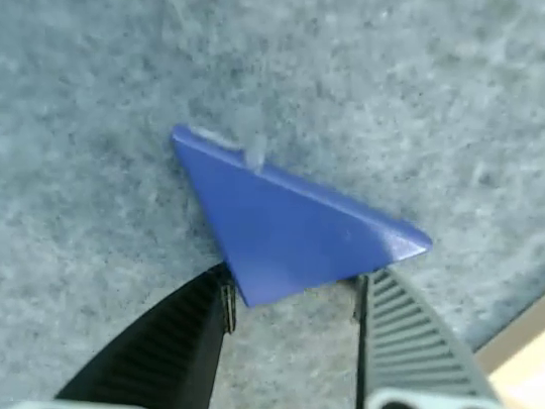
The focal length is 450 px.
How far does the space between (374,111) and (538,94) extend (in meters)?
0.034

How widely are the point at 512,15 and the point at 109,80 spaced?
8.2 centimetres

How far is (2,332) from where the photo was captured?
5.08 inches

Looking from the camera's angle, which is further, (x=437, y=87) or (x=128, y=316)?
(x=128, y=316)

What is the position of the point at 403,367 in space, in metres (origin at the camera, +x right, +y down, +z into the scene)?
(0.024, 0.030, 0.085)

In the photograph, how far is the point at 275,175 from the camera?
0.105 meters

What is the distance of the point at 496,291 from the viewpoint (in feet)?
0.393

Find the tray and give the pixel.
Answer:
[543, 352]

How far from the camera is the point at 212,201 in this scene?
0.352ft

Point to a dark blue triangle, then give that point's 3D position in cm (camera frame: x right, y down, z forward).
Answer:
(286, 227), at (0.3, 0.6, 11.0)

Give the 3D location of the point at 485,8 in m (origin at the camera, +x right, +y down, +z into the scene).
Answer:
(0.041, -0.038, 0.090)

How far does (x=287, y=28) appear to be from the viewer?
9.2 centimetres

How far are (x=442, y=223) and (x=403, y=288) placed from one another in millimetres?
18

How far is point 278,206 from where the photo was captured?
10.8 centimetres

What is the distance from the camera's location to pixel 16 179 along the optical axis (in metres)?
0.108

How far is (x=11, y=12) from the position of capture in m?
0.092

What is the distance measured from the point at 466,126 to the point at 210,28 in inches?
2.29
